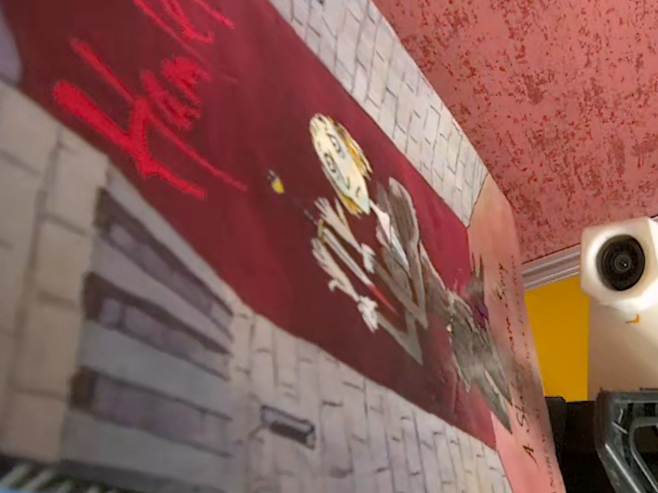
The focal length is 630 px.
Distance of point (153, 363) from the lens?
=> It's 81 millimeters away.
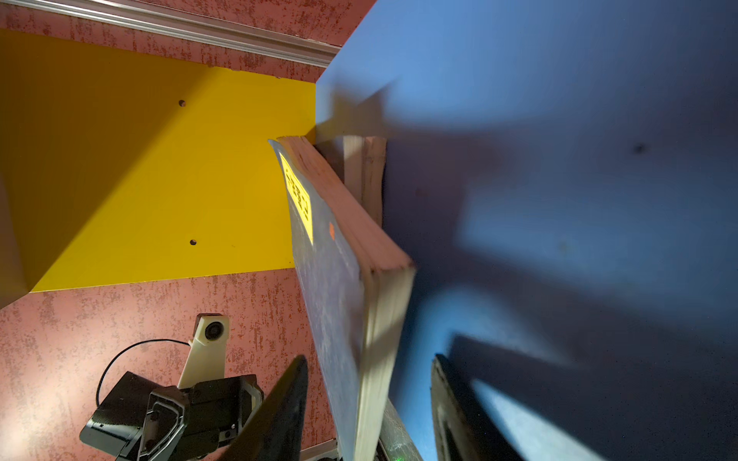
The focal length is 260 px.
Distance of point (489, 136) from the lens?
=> It's 74 millimeters away.
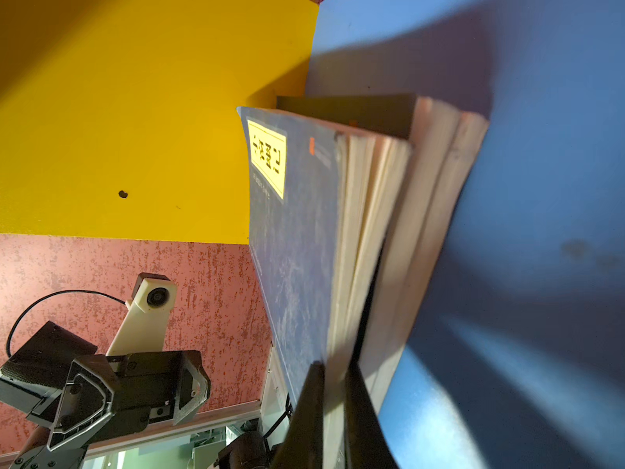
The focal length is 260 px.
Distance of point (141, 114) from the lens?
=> It's 200 millimeters away.
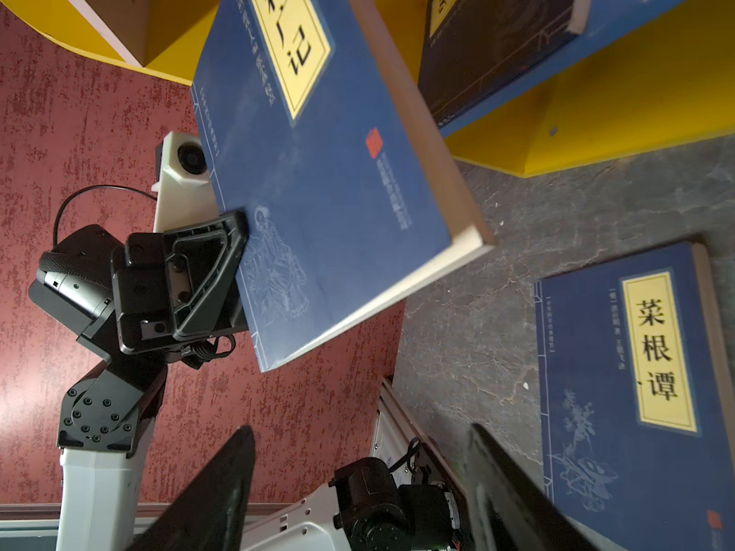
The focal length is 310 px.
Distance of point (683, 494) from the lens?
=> It's 194 millimeters away.
